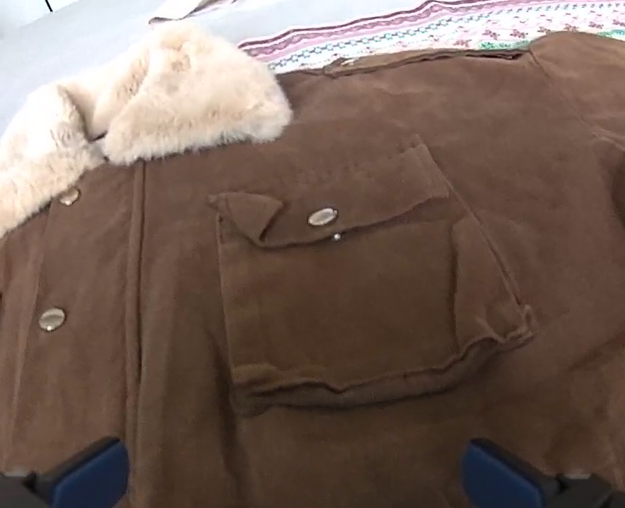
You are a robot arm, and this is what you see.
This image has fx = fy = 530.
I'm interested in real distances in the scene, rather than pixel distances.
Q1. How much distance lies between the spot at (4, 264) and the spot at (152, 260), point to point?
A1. 12.1 cm

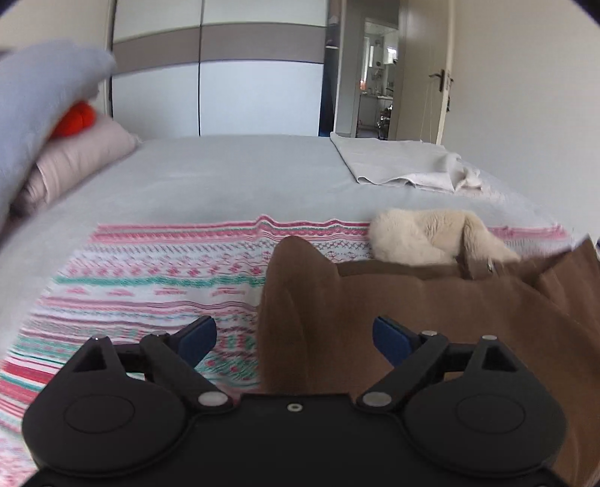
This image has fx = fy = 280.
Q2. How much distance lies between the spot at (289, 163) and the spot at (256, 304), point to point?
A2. 57.1 cm

